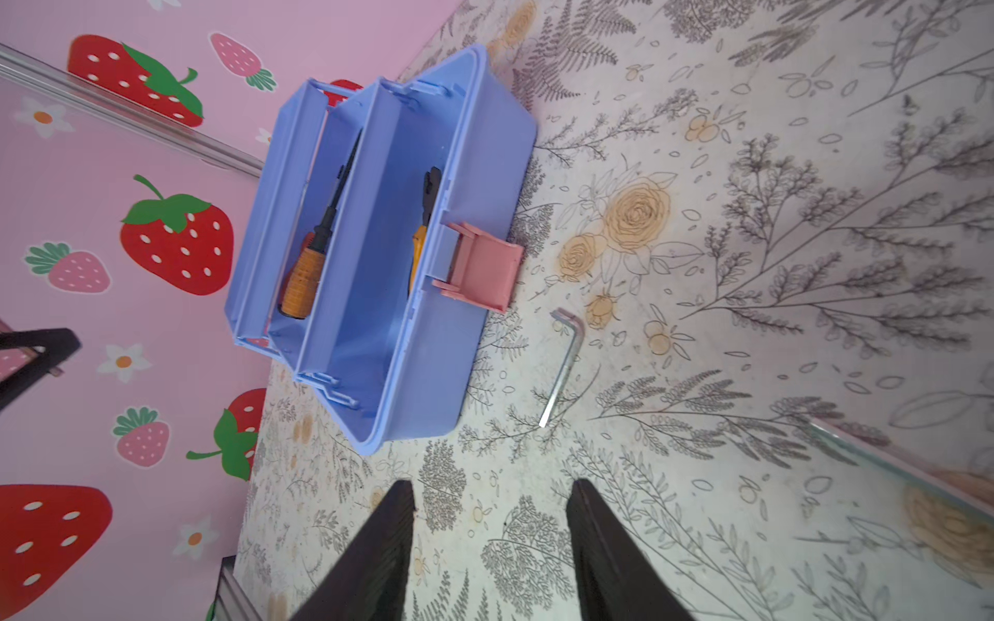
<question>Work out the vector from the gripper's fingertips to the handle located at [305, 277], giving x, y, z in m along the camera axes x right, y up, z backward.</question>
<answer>(-0.174, 0.073, -0.234)</answer>
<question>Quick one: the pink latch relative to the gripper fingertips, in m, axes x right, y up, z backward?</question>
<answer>(-0.001, 0.079, -0.155)</answer>
